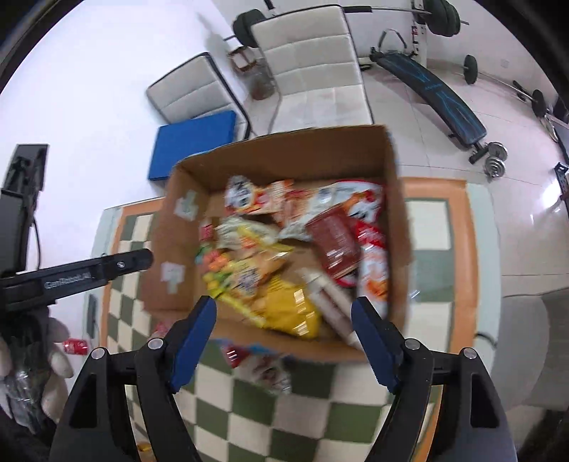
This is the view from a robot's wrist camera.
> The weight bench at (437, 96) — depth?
Looks like 86.7 cm.
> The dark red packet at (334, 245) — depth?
Looks like 25.5 cm.
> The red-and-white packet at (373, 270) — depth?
Looks like 22.9 cm.
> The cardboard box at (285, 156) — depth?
Looks like 29.5 cm.
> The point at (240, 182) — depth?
Looks like 33.0 cm.
